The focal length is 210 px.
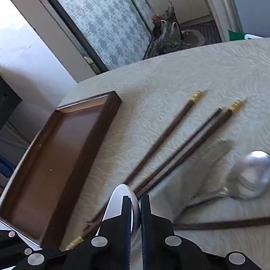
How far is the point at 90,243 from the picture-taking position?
0.252 feet

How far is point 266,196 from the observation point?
155mm

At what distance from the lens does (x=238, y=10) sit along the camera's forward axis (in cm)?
62.2

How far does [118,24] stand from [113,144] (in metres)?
1.23

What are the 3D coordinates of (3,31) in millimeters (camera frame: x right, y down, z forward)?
(-539, -437, 650)

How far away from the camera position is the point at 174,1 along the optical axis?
5.666ft

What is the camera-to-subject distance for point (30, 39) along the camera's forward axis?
0.68 metres

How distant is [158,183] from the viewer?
0.21 m

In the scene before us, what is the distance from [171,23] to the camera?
63.86 inches

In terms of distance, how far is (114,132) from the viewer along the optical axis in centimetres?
32.8

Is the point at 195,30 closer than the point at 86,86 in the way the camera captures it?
No

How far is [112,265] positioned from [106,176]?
20.8 cm

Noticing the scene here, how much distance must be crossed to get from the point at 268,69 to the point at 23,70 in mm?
928

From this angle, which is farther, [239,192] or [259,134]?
[259,134]

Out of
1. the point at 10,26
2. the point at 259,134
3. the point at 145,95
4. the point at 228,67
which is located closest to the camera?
the point at 259,134

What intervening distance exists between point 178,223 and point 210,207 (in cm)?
3.4

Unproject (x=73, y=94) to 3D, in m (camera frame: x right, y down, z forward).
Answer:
(-0.164, -0.110, 0.532)

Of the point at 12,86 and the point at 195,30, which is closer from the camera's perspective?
the point at 12,86

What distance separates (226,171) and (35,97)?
0.99m

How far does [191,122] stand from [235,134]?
64 mm

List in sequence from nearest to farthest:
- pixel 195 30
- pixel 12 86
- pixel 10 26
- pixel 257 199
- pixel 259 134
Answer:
pixel 257 199 → pixel 259 134 → pixel 10 26 → pixel 12 86 → pixel 195 30

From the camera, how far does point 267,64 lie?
0.26 m

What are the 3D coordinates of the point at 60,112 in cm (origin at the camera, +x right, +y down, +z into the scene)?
(-16.9, -5.2, 44.7)
